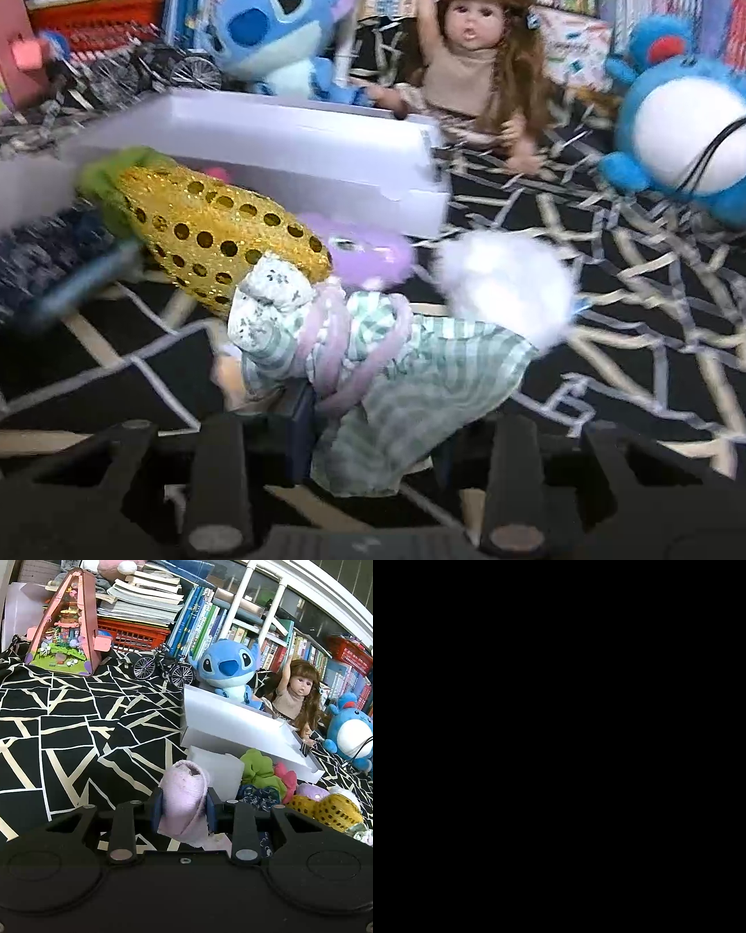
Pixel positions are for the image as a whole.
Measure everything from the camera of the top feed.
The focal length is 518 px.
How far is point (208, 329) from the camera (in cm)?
23.5
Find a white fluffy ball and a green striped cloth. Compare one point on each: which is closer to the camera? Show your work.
White fluffy ball: at (502, 280), depth ~ 25.2 cm
Green striped cloth: at (373, 370), depth ~ 12.2 cm
Compare the depths: 12.2 < 25.2
Answer: green striped cloth
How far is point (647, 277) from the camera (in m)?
0.35
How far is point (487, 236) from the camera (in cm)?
28.2
